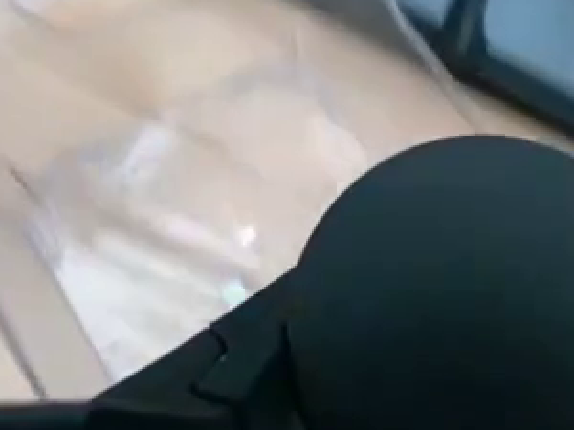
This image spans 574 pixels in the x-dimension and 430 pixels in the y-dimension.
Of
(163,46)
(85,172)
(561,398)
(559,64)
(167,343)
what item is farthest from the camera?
(559,64)

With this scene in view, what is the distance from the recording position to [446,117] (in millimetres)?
321

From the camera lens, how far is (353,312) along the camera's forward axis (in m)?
0.072

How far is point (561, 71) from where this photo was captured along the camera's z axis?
0.343m

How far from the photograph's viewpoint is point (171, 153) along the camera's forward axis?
0.992 feet

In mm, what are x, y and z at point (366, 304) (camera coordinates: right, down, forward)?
(9, 10, 72)

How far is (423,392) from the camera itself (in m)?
0.068

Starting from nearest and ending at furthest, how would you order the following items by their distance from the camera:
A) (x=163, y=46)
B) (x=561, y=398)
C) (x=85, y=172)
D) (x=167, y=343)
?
(x=561, y=398) → (x=167, y=343) → (x=85, y=172) → (x=163, y=46)

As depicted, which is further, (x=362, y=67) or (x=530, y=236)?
(x=362, y=67)

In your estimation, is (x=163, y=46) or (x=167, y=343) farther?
(x=163, y=46)

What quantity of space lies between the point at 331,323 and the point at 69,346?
0.221 metres

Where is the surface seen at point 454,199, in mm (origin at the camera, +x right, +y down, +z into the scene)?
(20, -2, 73)

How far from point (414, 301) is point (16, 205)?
0.254 meters

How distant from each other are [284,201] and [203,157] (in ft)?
0.140

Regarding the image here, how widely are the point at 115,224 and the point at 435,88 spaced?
17.2cm

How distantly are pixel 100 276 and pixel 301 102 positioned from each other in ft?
0.401

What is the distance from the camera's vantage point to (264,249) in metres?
0.290

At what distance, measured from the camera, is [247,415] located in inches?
2.55

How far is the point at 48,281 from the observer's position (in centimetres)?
28.0

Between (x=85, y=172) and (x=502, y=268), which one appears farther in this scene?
(x=85, y=172)

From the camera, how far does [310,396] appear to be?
0.238ft

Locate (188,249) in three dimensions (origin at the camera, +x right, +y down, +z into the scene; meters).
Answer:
(-0.041, 0.015, 0.288)

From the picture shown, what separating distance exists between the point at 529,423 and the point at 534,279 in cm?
1.5
